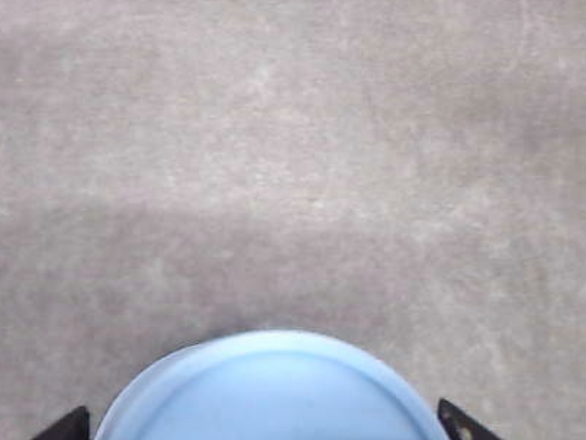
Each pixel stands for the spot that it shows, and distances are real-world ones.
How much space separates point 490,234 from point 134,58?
0.140 meters

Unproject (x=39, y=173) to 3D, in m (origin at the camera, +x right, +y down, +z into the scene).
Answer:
(-0.084, -0.015, 0.216)

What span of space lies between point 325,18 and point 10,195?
130mm

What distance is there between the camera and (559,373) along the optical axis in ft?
0.733

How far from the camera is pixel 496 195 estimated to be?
0.792 ft

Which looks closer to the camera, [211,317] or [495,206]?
[211,317]

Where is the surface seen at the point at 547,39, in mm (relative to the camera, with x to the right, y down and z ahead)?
(98, -69, 266)

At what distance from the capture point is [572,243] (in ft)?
0.787

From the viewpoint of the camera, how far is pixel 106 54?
9.21 inches

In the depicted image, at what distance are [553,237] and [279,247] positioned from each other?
0.099 meters

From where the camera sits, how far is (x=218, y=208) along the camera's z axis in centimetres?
22.3

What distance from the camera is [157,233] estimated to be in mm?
216

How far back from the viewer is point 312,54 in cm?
24.8

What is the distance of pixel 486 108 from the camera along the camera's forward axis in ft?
0.827

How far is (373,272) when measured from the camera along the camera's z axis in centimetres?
22.4

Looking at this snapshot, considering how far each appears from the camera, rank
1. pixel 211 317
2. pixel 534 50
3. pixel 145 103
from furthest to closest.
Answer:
pixel 534 50 → pixel 145 103 → pixel 211 317

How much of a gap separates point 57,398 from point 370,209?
0.120m

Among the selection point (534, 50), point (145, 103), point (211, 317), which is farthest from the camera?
point (534, 50)

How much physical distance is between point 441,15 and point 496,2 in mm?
24

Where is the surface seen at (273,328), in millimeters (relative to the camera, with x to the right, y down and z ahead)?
(-6, 35, 212)

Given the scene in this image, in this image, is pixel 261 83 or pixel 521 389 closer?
pixel 521 389

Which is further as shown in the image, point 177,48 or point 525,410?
point 177,48
